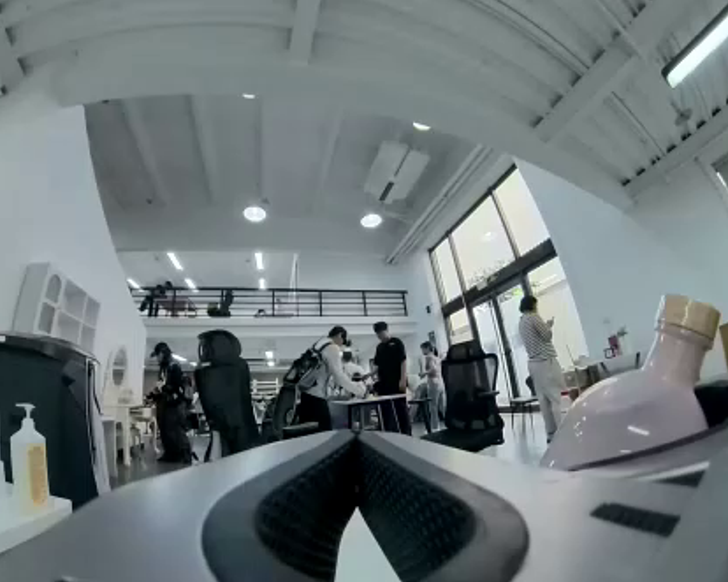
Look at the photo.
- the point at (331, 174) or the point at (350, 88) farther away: the point at (331, 174)
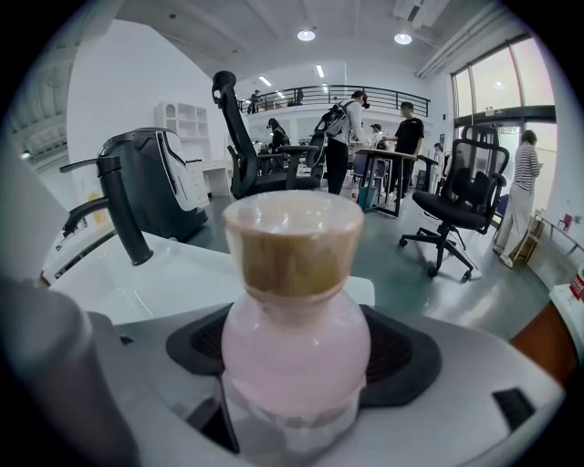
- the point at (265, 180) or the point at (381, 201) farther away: the point at (381, 201)
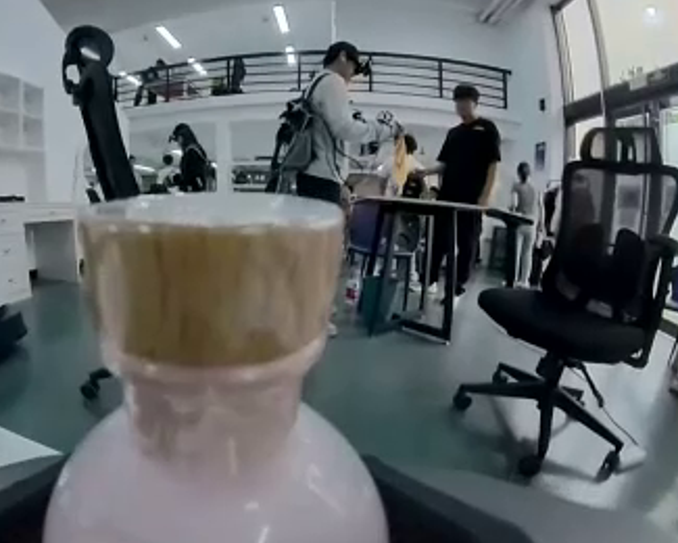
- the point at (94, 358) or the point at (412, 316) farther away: the point at (412, 316)
